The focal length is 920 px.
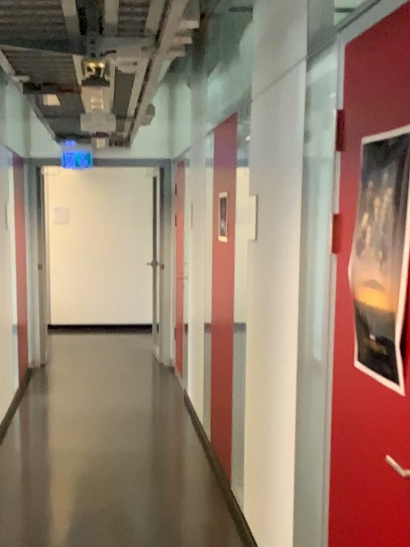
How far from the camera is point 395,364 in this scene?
221 cm

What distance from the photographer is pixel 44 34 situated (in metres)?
3.75

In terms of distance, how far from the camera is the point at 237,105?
16.3ft

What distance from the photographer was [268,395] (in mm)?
3904

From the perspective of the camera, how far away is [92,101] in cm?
502

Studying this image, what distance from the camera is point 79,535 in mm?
4541

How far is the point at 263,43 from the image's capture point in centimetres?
404

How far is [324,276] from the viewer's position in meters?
3.12

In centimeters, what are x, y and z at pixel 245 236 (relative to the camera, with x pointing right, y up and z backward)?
(20, 18, -459)

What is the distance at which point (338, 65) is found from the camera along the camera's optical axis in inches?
125

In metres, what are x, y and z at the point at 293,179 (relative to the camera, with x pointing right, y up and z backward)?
(0.33, 0.34, -3.48)

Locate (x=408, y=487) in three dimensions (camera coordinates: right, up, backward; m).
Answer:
(0.47, -0.49, -2.10)
